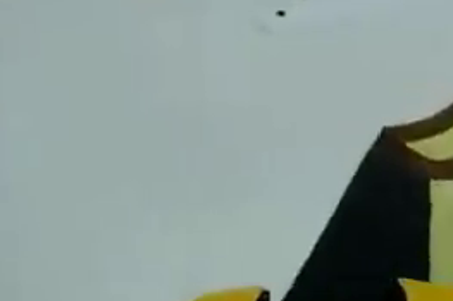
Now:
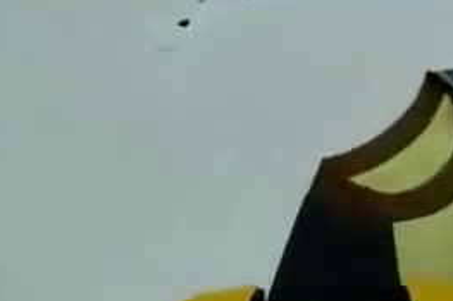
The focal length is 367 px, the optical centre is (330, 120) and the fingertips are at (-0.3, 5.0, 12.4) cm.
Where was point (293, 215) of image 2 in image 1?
[356, 164]
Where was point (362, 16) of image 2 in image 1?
[423, 31]
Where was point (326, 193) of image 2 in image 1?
[385, 150]
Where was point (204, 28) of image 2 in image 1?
[285, 25]
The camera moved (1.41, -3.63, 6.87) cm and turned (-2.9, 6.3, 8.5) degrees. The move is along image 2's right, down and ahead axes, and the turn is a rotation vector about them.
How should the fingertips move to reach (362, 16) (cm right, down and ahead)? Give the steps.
In image 1: (423, 31)
Lens distortion: too large to triangulate
Estimated depth ~ 32.0 cm
Right of the camera ~ 2.8 cm
Down from the camera ~ -9.4 cm
Offset = (right, down, depth) - fingertips = (2.8, -9.4, 32.0) - (-0.3, 5.0, 12.4) = (3.1, -14.4, 19.6) cm
Between the fingers? no
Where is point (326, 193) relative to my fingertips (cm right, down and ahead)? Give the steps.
In image 1: (385, 150)
Lens distortion: small
Corrected for the turn = (385, 150) rotated by (2.9, -6.3, -8.5) degrees = (347, 126)
Shift in y = 126 - 193 = -67 px
Pixels from centre = 126 - 120 = 6 px
Depth = (focal length * move down - pixels from centre * move ahead) / shift = (367 * (-3.63) - 6 * 6.87) / (-67) = (-1332.21 - 41.22) / (-67) = -1373.43 / (-67) = 20.5 cm
Right of the camera = (x - centre x) * depth / focal length = (326 - 330) * 20.5 / 367 = -0.2 cm
Down from the camera = (y - centre y) * depth / focal length = (193 - 120) * 20.5 / 367 = 4.1 cm
Offset = (right, down, depth) - fingertips = (-0.2, 4.1, 20.5) - (-0.3, 5.0, 12.4) = (0.1, -0.9, 8.1) cm
Between the fingers? no
